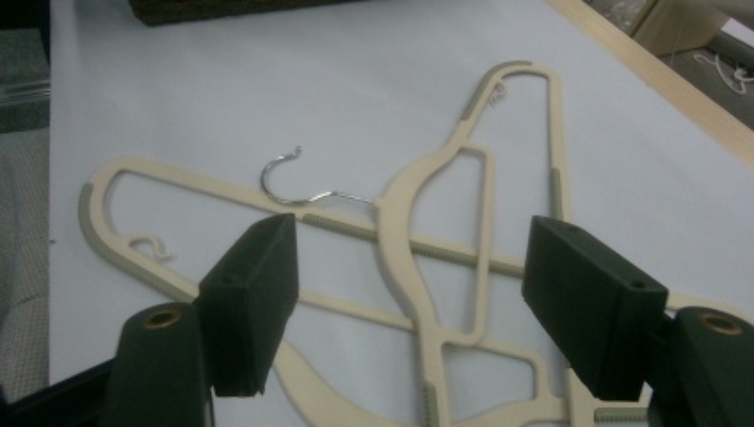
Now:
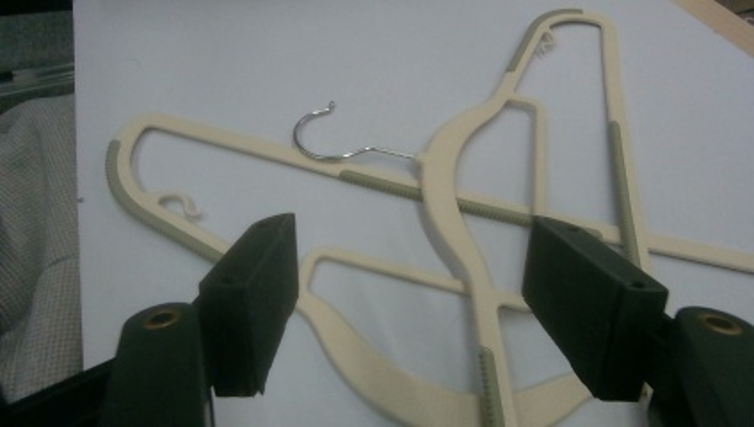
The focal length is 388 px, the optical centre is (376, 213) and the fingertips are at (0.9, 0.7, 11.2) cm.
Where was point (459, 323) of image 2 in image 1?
[406, 360]
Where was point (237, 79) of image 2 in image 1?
[209, 123]
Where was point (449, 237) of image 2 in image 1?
[400, 277]
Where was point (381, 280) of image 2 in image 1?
[337, 318]
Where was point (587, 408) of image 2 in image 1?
out of view
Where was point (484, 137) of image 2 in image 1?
[438, 182]
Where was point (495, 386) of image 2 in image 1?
[435, 419]
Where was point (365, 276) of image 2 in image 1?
[322, 315]
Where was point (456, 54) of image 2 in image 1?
[415, 102]
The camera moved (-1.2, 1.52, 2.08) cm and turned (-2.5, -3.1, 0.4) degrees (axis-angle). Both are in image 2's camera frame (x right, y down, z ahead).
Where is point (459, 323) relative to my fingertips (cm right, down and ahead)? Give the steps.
Match in image 1: (406, 360)
Lens distortion: small
Corrected for the turn = (406, 360) rotated by (2.5, 3.1, -0.4) degrees = (428, 341)
Shift in x = 428 − 459 = -31 px
Pixels from centre = 428 − 376 = 52 px
Depth = (focal length × move right − pixels from centre × move ahead) ÷ shift = (388 × (-1.2) − 52 × 2.08) ÷ (-31) = (-465.6 − 108.16) ÷ (-31) = -573.76 ÷ (-31) = 18.5 cm
Right of the camera = (x − centre x) × depth ÷ focal length = (459 − 376) × 18.5 ÷ 388 = 4.0 cm
Down from the camera = (y − centre y) × depth ÷ focal length = (323 − 213) × 18.5 ÷ 388 = 5.2 cm
Offset = (right, down, depth) − fingertips = (4.0, 5.2, 18.5) − (0.9, 0.7, 11.2) = (3.1, 4.5, 7.3) cm
If I closed now, would that point be between the fingertips? no
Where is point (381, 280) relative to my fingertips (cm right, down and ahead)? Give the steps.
Match in image 1: (337, 318)
Lens distortion: small
Corrected for the turn = (337, 318) rotated by (2.5, 3.1, -0.4) degrees = (359, 300)
Shift in x = 359 − 381 = -22 px
Pixels from centre = 359 − 376 = -17 px
Depth = (focal length × move right − pixels from centre × move ahead) ÷ shift = (388 × (-1.2) − (-17) × 2.08) ÷ (-22) = (-465.6 − (-35.36)) ÷ (-22) = -430.24 ÷ (-22) = 19.6 cm
Right of the camera = (x − centre x) × depth ÷ focal length = (381 − 376) × 19.6 ÷ 388 = 0.3 cm
Down from the camera = (y − centre y) × depth ÷ focal length = (280 − 213) × 19.6 ÷ 388 = 3.4 cm
Offset = (right, down, depth) − fingertips = (0.3, 3.4, 19.6) − (0.9, 0.7, 11.2) = (-0.6, 2.7, 8.4) cm
If I closed now, would that point be between the fingertips? no
